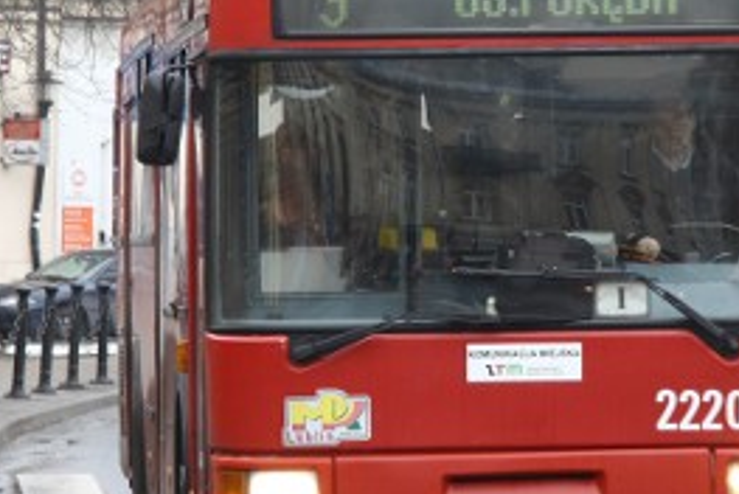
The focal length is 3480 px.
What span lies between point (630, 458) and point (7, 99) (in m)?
40.8

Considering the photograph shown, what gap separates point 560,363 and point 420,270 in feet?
2.01

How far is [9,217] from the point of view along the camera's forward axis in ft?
174

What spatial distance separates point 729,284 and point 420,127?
1286 mm

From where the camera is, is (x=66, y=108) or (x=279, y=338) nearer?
(x=279, y=338)

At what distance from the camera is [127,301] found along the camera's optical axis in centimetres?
1861

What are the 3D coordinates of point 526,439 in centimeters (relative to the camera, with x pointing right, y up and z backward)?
(57, -70, -1269)

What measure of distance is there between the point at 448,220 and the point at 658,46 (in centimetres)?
105

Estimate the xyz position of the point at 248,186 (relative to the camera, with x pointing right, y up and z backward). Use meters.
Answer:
(-0.44, 0.22, -12.78)

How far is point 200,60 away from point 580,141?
4.91ft

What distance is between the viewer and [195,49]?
13.5 m

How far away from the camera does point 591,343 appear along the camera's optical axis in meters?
12.7

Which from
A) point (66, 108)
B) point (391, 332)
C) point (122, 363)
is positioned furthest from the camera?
point (66, 108)

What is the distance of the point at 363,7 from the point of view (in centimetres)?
1293

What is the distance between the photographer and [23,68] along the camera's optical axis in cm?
5273

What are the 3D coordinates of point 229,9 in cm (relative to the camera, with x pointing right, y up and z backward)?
(-52, 88, -1290)

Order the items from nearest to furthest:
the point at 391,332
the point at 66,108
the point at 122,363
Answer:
the point at 391,332, the point at 122,363, the point at 66,108

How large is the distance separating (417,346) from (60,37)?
39.9m

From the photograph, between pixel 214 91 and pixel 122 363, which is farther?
pixel 122 363

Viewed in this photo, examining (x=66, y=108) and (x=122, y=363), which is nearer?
(x=122, y=363)

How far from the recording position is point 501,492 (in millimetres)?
12736

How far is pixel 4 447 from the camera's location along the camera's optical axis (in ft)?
86.9

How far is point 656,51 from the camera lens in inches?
509
